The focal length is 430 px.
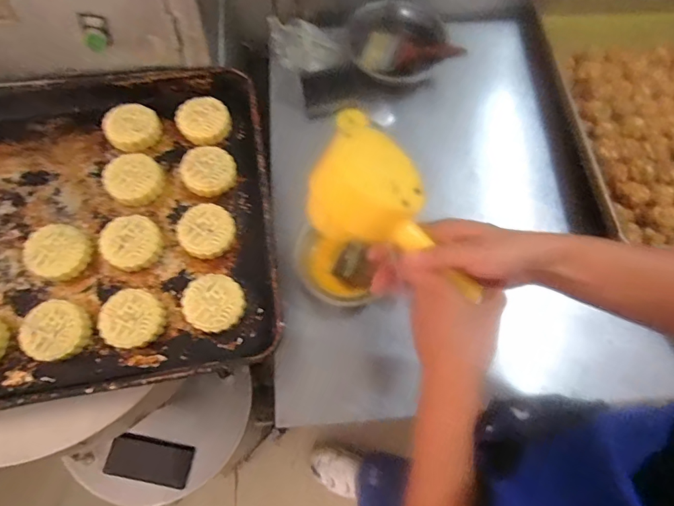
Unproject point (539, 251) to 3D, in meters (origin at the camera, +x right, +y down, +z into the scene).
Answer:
(0.195, -0.002, 0.410)

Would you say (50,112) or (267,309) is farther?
(50,112)

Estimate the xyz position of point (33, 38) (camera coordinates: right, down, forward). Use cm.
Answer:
(-38.2, -26.9, 53.6)

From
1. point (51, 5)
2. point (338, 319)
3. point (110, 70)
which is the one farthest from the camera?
point (338, 319)

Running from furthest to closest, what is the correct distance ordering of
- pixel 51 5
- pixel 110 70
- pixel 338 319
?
pixel 338 319, pixel 110 70, pixel 51 5

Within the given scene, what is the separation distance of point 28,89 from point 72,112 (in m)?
0.06

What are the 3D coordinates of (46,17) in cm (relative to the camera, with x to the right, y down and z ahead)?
(-35.5, -28.8, 52.1)

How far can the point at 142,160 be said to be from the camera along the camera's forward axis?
54.6 cm

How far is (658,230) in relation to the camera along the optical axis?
0.70 metres

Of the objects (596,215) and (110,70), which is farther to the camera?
(596,215)

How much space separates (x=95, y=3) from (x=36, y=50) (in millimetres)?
104

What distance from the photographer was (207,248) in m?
0.52

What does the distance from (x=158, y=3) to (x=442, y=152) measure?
0.52 meters

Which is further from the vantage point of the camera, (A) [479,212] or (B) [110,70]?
(A) [479,212]

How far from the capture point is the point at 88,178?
1.841 ft

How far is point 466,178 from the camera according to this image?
0.80 meters

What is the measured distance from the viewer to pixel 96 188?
1.827 feet

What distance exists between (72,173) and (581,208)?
2.658ft

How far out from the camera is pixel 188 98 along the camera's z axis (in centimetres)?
60.5

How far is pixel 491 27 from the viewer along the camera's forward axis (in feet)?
2.53

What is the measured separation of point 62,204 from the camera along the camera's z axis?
1.791 ft

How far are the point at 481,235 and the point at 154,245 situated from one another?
1.237 ft

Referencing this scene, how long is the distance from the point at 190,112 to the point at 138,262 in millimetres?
214
